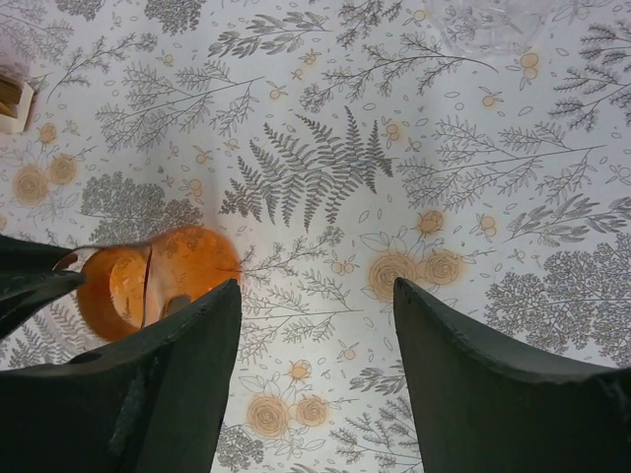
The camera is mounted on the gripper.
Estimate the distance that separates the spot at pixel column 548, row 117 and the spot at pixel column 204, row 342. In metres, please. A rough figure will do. The distance is about 0.31 metres.
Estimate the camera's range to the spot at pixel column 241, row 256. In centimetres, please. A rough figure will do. Close to 35 centimetres.
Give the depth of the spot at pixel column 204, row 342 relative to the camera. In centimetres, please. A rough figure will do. Roughly 10 centimetres.
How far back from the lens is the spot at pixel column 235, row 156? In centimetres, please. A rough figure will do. I'd estimate 35 centimetres.
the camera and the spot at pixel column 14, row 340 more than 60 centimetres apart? nope
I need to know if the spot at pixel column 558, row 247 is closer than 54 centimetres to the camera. yep
